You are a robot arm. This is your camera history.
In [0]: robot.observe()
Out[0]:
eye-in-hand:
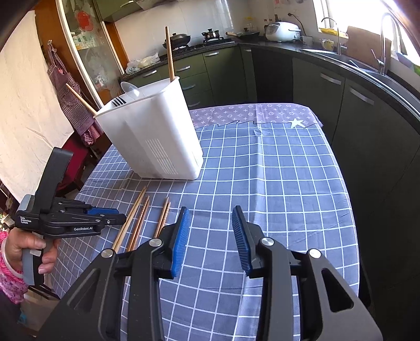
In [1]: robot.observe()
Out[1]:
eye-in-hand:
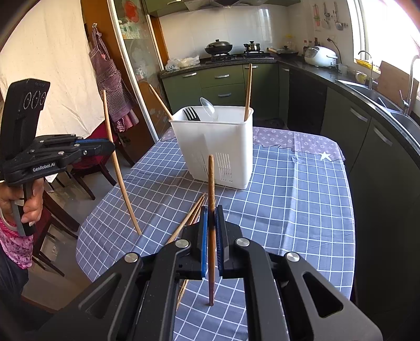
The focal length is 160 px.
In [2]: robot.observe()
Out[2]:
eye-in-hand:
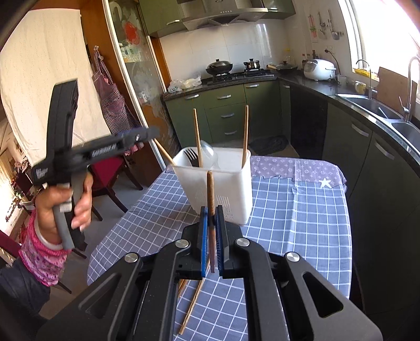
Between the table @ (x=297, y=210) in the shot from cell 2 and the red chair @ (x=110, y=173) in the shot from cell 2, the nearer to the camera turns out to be the table.
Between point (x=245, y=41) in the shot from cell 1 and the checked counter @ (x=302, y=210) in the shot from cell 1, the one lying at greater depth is point (x=245, y=41) in the shot from cell 1.
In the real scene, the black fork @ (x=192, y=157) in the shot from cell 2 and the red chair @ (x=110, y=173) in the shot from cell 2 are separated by 1269 millimetres, point to point.
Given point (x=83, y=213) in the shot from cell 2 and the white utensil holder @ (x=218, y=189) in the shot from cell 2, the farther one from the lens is the white utensil holder @ (x=218, y=189) in the shot from cell 2.
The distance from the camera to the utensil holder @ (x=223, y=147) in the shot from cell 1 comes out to 266 millimetres.
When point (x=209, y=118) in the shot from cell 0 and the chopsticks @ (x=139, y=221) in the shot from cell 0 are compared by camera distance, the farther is point (x=209, y=118) in the shot from cell 0.
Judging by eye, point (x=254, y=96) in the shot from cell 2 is 1565 millimetres from the camera.
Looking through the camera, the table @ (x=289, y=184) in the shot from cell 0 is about 222 millimetres away.
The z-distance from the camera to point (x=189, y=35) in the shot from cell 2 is 1531 millimetres.
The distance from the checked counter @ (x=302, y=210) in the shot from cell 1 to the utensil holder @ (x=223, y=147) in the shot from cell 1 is 193 millimetres.
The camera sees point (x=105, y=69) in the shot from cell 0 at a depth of 1052 millimetres.
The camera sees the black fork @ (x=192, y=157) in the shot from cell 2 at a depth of 340 millimetres.
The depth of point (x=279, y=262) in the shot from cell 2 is 67 millimetres.
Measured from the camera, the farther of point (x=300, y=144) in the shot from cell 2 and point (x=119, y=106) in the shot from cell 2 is point (x=300, y=144) in the shot from cell 2.
